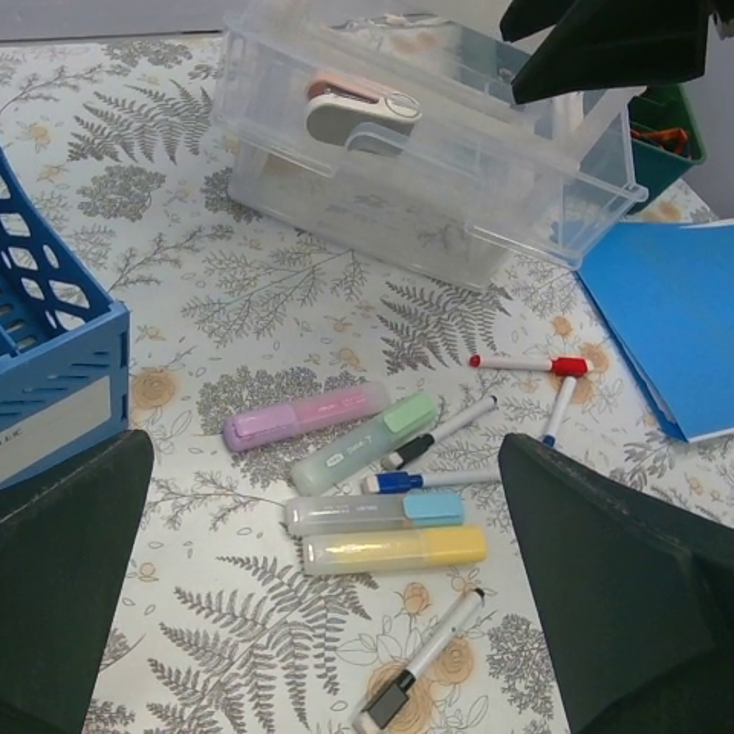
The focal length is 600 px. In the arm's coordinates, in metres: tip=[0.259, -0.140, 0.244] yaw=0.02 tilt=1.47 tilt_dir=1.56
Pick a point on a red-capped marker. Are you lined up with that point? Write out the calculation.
Red-capped marker: pixel (565, 366)
Spot straight below the gripper: (208, 623)
Gap right in the image ≈ 0.262 m
Gap up in the image ≈ 0.211 m
Image right, in the arm's axes = (cos(yaw), sin(yaw)) = (cos(0.02), sin(0.02)) = (1.000, 0.020)
Image up, in the arm's axes = (-sin(yaw), cos(yaw)) = (-0.020, 1.000)
Move = gap right · image right + gap up · image up = 0.262 · (1.000, 0.020) + 0.211 · (-0.020, 1.000) = (0.258, 0.216) m
Target = tip + move = (0.259, -0.140) + (0.258, 0.216) = (0.517, 0.076) m
Length of the move = √(0.258² + 0.216²) = 0.336 m
Lined up (within 0.02 m)? 0.336 ≥ 0.02, so no
